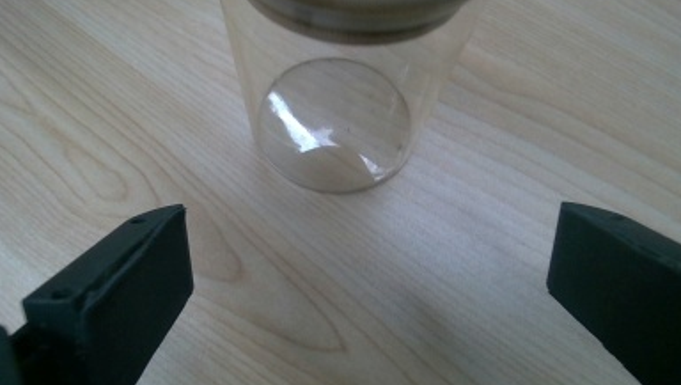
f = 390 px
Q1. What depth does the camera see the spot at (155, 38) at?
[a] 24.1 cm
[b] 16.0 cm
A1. b

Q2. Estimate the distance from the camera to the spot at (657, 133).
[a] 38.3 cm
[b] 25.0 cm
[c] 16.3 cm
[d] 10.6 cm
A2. c

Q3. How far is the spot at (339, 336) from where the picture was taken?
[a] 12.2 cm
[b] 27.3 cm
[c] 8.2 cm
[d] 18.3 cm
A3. a

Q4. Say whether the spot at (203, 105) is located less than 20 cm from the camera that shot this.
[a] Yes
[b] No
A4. a

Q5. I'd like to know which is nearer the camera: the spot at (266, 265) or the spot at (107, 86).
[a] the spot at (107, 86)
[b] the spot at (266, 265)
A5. b

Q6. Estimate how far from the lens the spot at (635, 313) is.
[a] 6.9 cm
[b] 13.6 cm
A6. a

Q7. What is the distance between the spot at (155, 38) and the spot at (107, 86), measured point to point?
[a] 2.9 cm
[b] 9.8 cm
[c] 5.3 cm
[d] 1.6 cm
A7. a

